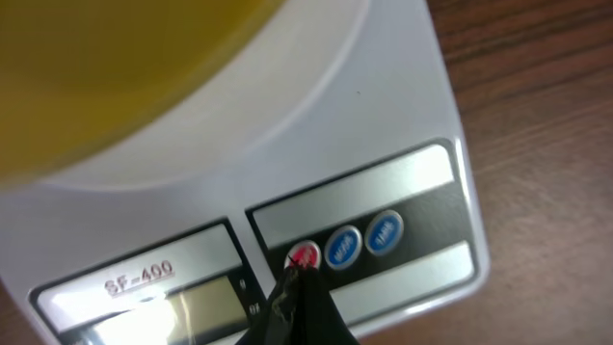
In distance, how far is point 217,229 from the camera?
99 mm

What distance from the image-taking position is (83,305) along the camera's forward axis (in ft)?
0.332

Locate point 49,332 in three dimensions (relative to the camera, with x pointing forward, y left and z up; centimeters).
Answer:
(10.3, 8.5, -5.3)

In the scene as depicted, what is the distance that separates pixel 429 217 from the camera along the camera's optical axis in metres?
0.104

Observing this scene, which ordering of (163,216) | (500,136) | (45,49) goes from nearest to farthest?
(45,49), (163,216), (500,136)

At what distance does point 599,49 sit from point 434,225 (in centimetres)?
9.5

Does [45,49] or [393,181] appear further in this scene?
[393,181]

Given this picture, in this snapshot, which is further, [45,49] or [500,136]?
[500,136]

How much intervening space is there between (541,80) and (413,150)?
0.219 ft

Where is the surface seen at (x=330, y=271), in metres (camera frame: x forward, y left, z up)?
(0.106, -0.008, -0.034)

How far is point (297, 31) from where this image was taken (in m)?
0.077

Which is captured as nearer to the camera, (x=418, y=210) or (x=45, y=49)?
(x=45, y=49)

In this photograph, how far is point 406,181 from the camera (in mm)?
101

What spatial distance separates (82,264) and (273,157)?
0.228 ft

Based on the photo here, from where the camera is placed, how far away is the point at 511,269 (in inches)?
5.08

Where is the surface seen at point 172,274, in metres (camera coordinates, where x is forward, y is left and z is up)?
(0.101, 0.044, -0.033)

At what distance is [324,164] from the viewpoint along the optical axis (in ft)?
0.318

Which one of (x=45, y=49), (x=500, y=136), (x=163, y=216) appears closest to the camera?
(x=45, y=49)

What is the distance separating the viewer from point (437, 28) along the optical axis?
0.115m

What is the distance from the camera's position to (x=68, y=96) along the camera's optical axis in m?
0.077

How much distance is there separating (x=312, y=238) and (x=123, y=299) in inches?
2.57

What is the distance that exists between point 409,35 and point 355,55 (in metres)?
0.018
